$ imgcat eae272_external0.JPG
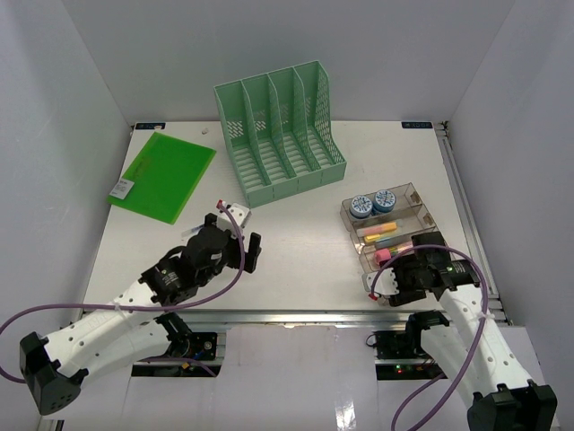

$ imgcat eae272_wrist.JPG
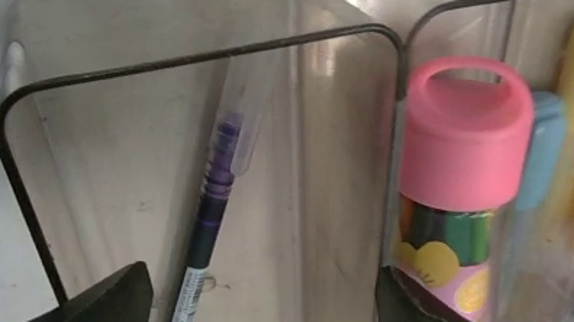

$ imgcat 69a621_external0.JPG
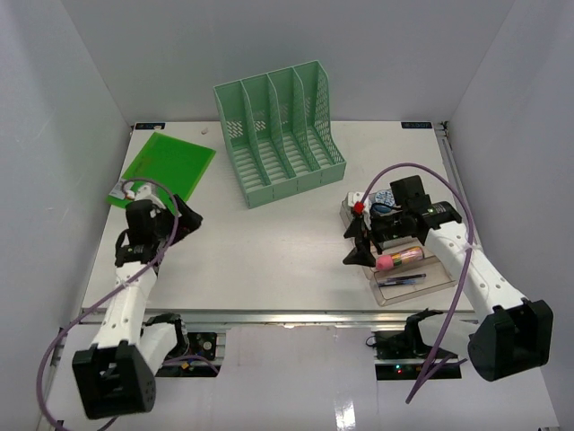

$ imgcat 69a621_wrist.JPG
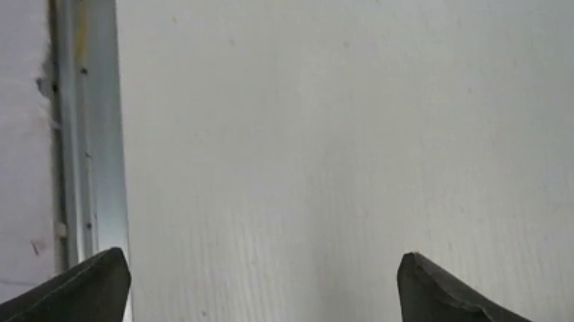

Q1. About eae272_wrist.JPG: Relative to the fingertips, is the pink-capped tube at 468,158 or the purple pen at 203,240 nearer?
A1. purple pen

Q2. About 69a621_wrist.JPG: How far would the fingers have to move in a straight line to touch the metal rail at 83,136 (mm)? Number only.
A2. 227

